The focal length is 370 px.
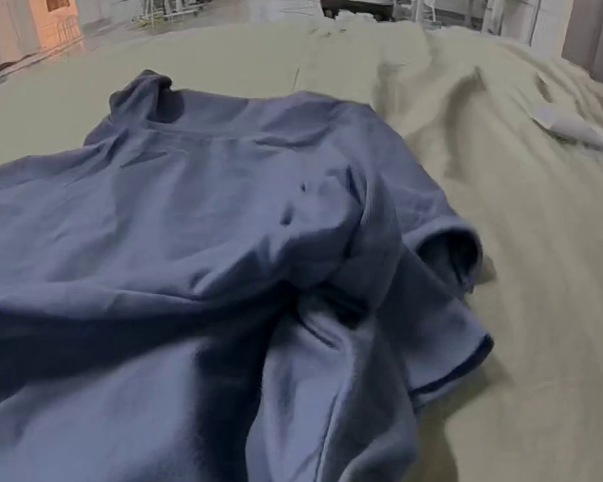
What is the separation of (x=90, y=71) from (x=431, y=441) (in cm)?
77.4

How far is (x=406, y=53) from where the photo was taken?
0.516 m

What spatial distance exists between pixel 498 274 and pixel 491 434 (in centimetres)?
9.1

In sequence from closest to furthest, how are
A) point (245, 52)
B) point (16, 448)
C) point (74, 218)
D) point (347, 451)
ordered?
point (347, 451)
point (16, 448)
point (74, 218)
point (245, 52)

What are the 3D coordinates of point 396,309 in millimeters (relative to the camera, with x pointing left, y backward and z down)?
(-39, -146, 27)

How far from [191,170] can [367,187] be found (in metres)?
0.144

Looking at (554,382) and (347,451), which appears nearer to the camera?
(347,451)

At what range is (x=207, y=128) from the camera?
11.02 inches

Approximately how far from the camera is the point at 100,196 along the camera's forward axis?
0.235 metres

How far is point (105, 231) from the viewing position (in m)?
0.208

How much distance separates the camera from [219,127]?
282mm

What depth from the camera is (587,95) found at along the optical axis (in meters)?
0.438

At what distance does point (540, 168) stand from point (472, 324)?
20.5 cm

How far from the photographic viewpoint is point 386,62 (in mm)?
463

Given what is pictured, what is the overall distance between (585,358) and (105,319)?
0.223m

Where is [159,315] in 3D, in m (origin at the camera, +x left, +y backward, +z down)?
(0.056, -0.137, 0.027)

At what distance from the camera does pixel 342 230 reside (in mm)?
129

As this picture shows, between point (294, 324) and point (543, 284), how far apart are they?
0.143 meters

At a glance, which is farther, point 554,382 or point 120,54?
point 120,54

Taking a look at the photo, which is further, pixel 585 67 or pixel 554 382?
pixel 585 67

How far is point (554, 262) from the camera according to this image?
0.618 ft

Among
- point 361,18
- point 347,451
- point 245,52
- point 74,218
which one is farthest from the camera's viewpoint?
point 361,18

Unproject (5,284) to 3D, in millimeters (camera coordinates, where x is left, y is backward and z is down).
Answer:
(185, -185, 14)
